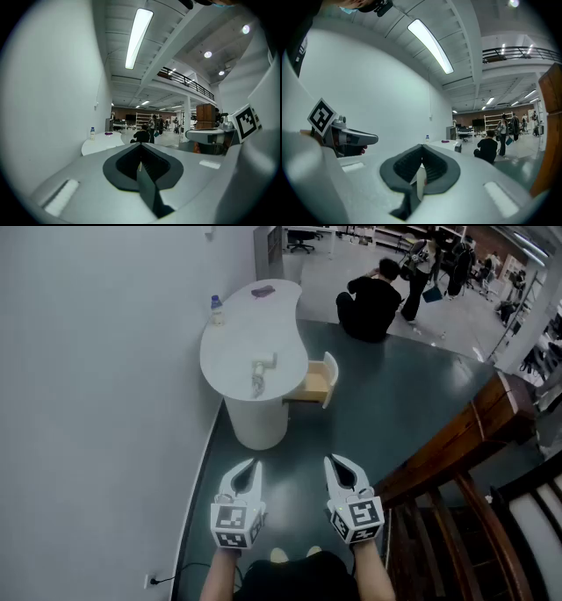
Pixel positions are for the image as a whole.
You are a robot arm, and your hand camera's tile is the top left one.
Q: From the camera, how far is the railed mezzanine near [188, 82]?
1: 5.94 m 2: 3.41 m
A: 2
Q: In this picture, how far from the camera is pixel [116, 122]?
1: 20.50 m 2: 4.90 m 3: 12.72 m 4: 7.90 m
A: 2
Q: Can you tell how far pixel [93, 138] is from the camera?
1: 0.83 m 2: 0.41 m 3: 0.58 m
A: 1
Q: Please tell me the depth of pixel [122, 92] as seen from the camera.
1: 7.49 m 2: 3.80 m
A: 2
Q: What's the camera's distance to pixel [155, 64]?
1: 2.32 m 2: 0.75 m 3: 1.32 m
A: 3
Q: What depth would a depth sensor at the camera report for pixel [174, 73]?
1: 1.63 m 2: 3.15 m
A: 2
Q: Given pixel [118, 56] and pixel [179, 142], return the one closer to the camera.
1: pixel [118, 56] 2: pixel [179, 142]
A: 1
